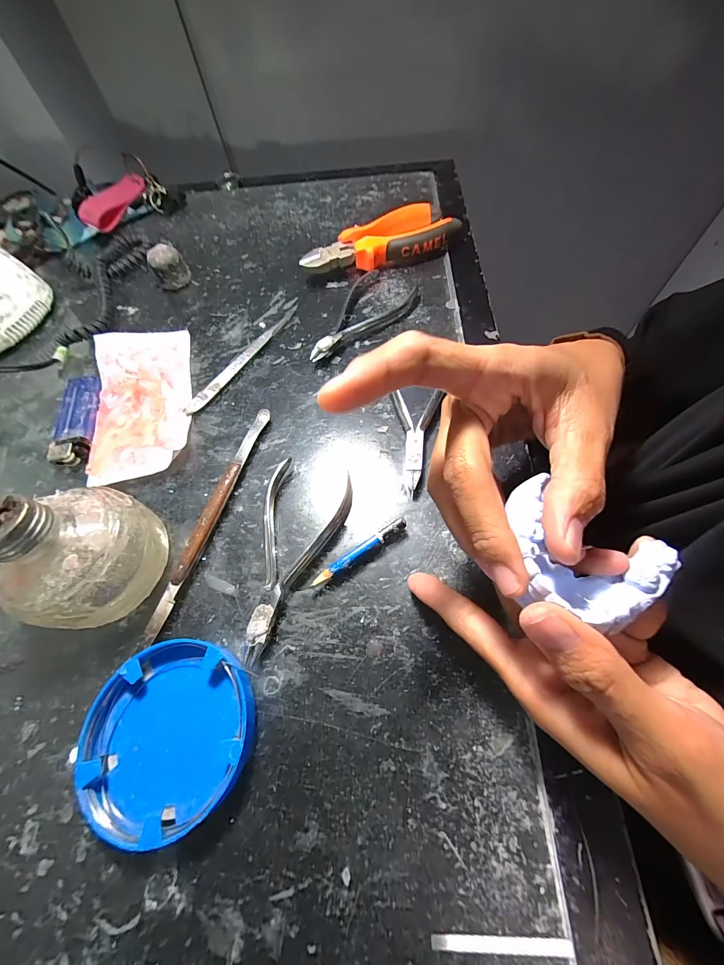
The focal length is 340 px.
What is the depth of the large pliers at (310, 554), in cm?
21.0
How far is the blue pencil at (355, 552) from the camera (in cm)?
20.6
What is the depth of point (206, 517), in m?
0.22
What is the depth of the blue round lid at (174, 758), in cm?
16.9
